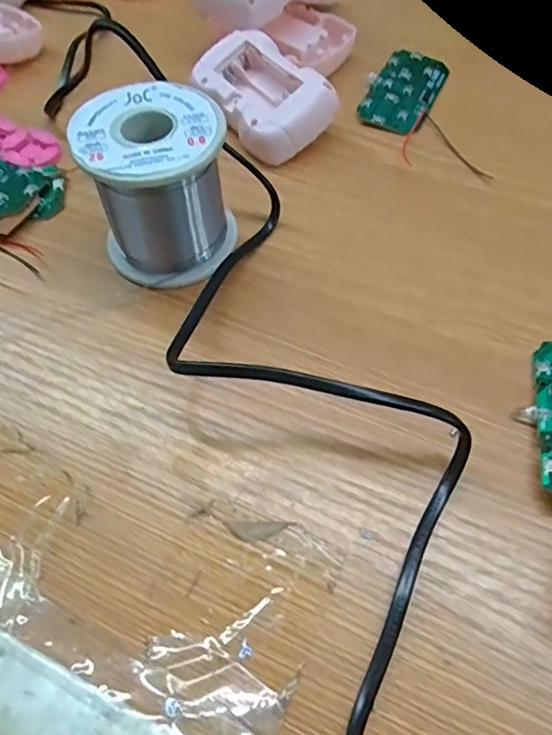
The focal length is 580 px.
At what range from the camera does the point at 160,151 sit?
0.23 meters

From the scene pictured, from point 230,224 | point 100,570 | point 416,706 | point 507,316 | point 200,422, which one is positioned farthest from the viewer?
point 230,224

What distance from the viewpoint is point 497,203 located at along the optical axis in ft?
0.96

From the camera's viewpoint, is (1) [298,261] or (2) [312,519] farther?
(1) [298,261]

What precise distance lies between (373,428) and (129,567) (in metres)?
0.10

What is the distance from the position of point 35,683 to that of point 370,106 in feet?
1.04

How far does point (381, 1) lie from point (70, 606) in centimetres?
43.1

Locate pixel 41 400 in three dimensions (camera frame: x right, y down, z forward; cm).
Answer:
(-9.7, 1.4, 24.2)

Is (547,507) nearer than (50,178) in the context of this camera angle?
Yes

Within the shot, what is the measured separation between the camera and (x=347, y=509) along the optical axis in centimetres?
21.3

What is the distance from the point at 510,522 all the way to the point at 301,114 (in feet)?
0.72

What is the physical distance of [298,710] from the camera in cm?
18.0

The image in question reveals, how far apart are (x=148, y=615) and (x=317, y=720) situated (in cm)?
6.3

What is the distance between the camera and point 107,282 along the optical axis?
273 mm

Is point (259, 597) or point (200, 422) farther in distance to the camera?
point (200, 422)

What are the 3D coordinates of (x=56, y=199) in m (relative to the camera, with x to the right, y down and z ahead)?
(-0.116, -0.088, 0.307)

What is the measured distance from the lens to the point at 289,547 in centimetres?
20.6

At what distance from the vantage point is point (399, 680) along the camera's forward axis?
0.602 ft

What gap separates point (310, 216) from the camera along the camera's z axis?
0.30 m

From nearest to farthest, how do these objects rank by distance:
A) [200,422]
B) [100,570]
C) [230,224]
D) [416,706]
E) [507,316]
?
1. [416,706]
2. [100,570]
3. [200,422]
4. [507,316]
5. [230,224]

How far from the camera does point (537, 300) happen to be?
0.26 meters

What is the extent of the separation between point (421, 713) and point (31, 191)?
290 mm

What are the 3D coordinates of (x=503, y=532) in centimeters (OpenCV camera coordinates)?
(8.1, 5.9, 20.8)
